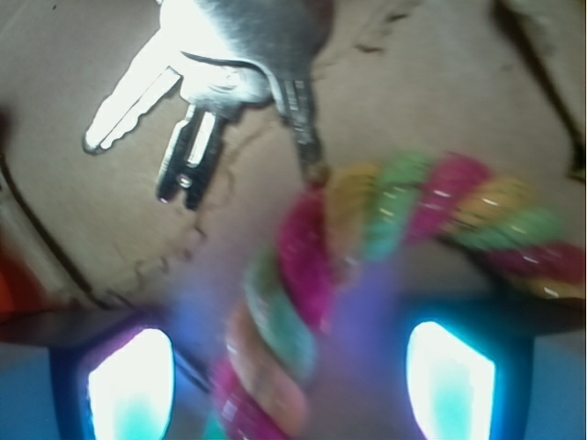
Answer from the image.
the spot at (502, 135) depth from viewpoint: 6.3 cm
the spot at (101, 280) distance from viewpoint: 6.3 cm
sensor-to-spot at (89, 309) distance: 6.2 cm
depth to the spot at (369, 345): 6.9 cm
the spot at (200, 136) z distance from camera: 6.1 cm
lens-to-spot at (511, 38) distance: 6.1 cm
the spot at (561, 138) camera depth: 6.4 cm
